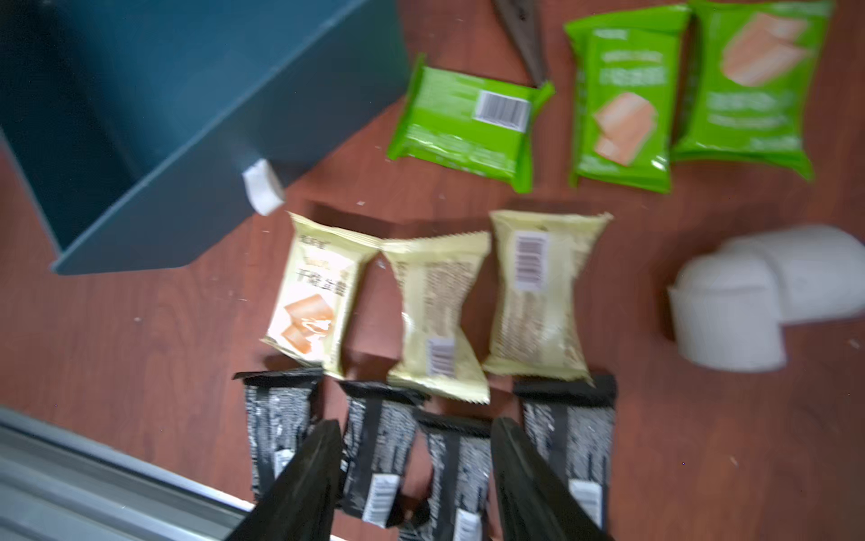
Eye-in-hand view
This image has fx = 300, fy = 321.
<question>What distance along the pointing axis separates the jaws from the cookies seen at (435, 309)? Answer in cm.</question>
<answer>5.8 centimeters</answer>
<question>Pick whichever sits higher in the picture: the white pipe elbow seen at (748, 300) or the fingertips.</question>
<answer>the white pipe elbow seen at (748, 300)</answer>
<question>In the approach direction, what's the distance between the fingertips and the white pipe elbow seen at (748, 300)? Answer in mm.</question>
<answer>44 millimeters</answer>
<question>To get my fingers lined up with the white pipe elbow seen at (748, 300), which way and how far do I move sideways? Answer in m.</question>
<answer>0.134 meters right</answer>
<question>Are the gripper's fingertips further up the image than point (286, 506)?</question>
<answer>yes</answer>
